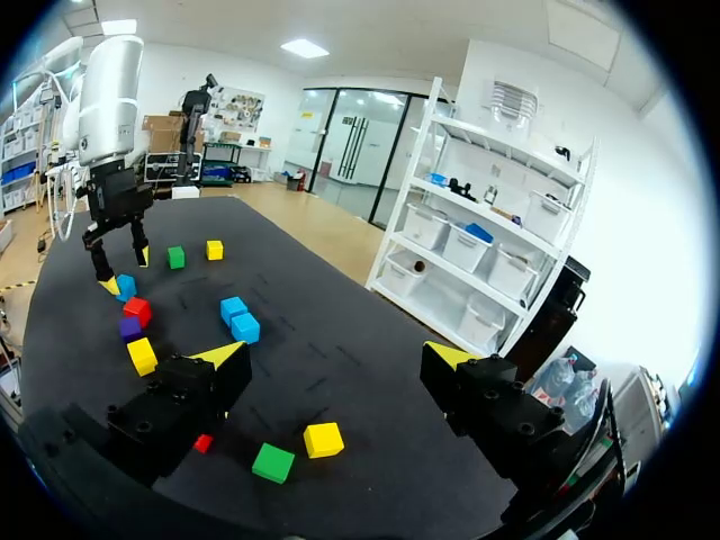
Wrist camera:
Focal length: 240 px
true distance the spot at (174, 109) to the spot at (320, 222) - 3.14 meters
the spot at (186, 152) z-depth - 1.85 meters
spatial distance the spot at (296, 236) to the spot at (489, 154) - 2.03 meters
the spot at (365, 271) depth estimate - 2.25 meters
the spot at (174, 109) camera distance - 2.49 meters
the spot at (320, 222) distance from viewpoint - 3.09 meters
